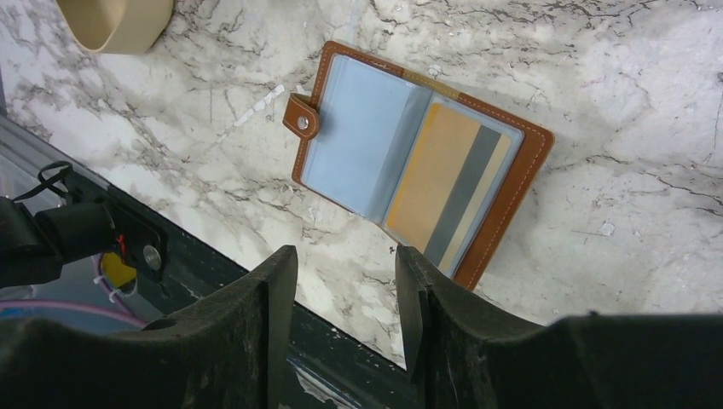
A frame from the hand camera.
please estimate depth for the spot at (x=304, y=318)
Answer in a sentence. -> The range from the camera to the spot at (x=304, y=318) is 32.8 cm.
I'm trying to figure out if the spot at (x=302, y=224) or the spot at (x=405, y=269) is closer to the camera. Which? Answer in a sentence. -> Of the spot at (x=302, y=224) and the spot at (x=405, y=269), the camera is closer to the spot at (x=405, y=269).
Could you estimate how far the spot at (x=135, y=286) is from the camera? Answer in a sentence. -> In this image, the depth of the spot at (x=135, y=286) is roughly 45.6 cm.
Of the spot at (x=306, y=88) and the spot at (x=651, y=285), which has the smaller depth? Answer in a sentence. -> Of the spot at (x=306, y=88) and the spot at (x=651, y=285), nearest the camera position is the spot at (x=651, y=285).
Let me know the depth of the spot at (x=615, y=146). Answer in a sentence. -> The spot at (x=615, y=146) has a depth from the camera of 18.5 cm.
